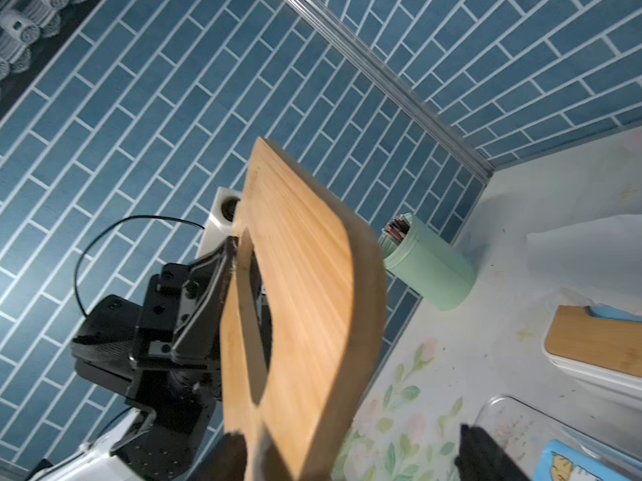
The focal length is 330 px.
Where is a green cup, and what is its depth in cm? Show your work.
Pixel: (423, 261)
Endpoints: (408, 285), (444, 241)
Apparent span = sqrt((444 - 408)^2 + (285 - 241)^2) = 57 px
Real span ≈ 9.6 cm
Distance from the camera = focal length * real span / apparent span = 330 * 9.6 / 57 = 55.6 cm
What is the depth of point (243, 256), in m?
0.191
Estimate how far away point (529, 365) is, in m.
0.417
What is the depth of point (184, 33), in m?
0.650
